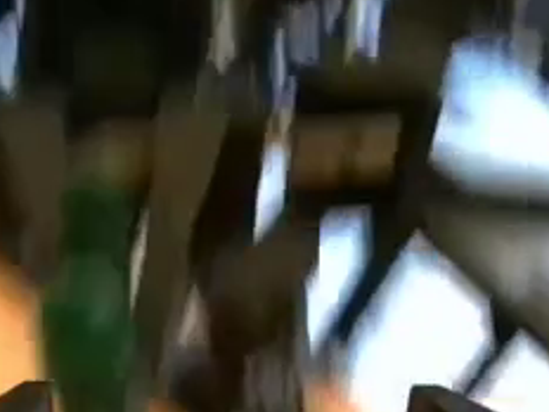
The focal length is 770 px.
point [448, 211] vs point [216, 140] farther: Point [448, 211].
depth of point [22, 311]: 0.663 m.
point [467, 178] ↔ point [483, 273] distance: 0.181 m.
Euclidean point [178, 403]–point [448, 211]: 0.611 m.
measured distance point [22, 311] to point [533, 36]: 0.790 m.
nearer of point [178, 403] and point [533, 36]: Point [178, 403].
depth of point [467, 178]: 1.150 m.
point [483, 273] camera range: 1.018 m.
